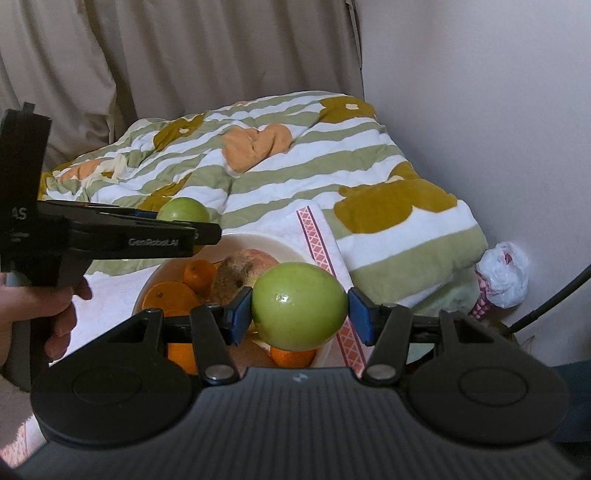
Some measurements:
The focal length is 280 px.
Input: Give me the width of the green apple located at column 298, row 302, please.
[A] 1.8 in
[B] 0.9 in
Output: A
Input: Let me check the distance from the white bowl located at column 171, row 268 to the white plastic bag located at column 503, row 265.
[A] 7.3 in
[B] 51.0 in
[C] 26.7 in
[D] 14.0 in
Output: C
Input: Is it the white bowl or the green apple located at column 298, row 302 that's closer to the camera?
[A] the white bowl
[B] the green apple
Output: B
Input: What distance is the white plastic bag from the camera at?
[A] 9.6 in
[B] 20.6 in
Output: B
